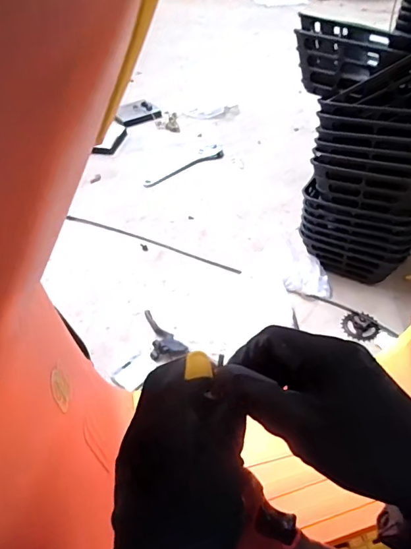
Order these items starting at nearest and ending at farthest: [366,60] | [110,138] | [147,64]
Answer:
1. [366,60]
2. [110,138]
3. [147,64]

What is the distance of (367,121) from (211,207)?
620 mm

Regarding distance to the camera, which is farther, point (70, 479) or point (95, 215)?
point (95, 215)

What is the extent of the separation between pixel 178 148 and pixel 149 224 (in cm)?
53.3

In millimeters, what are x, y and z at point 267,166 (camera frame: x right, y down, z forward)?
(227, -397, 1593)

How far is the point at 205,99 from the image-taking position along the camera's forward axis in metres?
2.044

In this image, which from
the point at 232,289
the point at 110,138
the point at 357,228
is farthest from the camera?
the point at 110,138

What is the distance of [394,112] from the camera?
851 mm

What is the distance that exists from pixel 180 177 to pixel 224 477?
1.372 metres

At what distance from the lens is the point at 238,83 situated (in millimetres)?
2179

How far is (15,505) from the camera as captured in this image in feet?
0.981

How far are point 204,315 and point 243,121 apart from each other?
111.4 centimetres

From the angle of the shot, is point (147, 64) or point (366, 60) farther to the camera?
point (147, 64)

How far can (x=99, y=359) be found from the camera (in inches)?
38.24

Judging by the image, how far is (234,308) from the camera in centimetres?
107.5

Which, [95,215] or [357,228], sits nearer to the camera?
[357,228]

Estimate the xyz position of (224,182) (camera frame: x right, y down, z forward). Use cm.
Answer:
(6.6, -32.4, 152.3)

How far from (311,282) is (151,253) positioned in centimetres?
45.0

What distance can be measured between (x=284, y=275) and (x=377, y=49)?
525mm

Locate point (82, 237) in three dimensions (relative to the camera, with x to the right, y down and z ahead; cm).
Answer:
(-35.5, -10.8, 124.8)

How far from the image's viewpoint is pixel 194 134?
70.72 inches

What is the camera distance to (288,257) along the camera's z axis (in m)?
1.120

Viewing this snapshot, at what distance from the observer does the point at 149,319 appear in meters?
1.065
